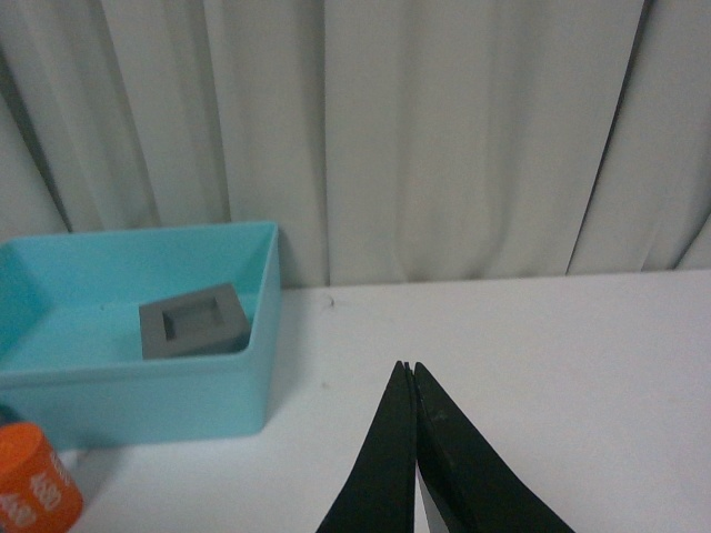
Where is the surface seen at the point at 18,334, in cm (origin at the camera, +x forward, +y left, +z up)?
(50.2, 38.8, -7.2)

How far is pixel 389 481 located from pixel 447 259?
531 mm

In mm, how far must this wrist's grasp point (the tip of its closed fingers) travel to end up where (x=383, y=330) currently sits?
412

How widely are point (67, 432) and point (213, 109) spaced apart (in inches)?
13.08

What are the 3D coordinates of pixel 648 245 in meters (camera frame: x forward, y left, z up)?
(0.567, -0.378, 0.033)

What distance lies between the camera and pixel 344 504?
0.203ft

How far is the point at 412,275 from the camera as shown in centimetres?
59.2

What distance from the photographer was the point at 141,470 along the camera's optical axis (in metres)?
0.364

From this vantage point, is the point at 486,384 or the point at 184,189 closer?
the point at 486,384

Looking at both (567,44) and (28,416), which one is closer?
(28,416)

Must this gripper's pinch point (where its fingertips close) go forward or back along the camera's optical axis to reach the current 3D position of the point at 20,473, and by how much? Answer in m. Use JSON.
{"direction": "forward", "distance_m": 0.179}

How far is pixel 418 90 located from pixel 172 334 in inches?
13.38

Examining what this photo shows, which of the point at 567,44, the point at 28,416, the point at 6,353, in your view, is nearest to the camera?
the point at 28,416

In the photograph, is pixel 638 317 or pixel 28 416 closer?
pixel 28 416

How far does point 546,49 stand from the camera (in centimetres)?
42.7

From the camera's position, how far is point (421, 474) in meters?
0.085

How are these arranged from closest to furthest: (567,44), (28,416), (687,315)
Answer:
(28,416), (567,44), (687,315)

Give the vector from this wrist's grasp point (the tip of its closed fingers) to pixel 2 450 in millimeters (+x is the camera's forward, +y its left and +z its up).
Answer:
(188, 240, -95)

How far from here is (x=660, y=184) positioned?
50.8 centimetres

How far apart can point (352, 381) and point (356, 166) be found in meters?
0.229

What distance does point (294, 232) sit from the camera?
540 mm

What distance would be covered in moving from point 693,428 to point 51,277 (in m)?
0.701

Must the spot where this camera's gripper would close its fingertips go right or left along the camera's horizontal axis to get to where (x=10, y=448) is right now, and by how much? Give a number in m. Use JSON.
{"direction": "left", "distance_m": 0.236}

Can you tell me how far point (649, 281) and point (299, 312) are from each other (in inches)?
18.19

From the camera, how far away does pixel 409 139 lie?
48.1 cm

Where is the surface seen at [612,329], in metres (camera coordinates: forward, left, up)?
(0.503, -0.294, -0.066)

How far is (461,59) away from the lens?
444 millimetres
